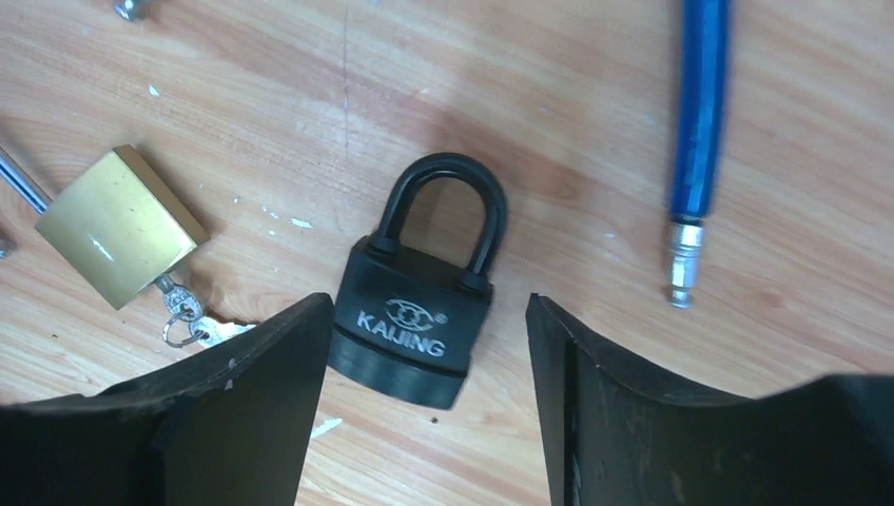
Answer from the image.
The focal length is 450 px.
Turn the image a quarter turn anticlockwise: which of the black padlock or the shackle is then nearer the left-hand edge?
the shackle
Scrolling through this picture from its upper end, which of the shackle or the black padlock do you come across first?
the shackle
